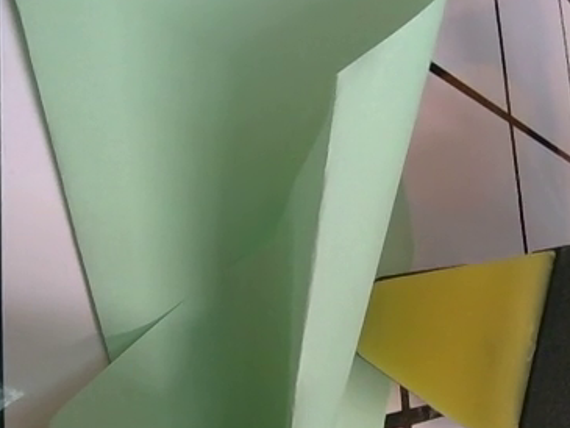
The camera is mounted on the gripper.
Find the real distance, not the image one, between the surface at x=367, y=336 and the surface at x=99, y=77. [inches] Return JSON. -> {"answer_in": 2.8}
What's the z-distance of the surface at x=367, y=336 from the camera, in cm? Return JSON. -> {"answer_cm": 12.5}
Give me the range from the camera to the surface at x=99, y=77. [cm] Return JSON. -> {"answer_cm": 9.4}
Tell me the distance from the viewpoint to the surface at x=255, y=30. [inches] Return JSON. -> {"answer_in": 4.6}
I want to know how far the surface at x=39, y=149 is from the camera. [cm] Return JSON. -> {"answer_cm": 8.5}
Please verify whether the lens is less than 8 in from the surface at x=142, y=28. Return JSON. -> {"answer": true}
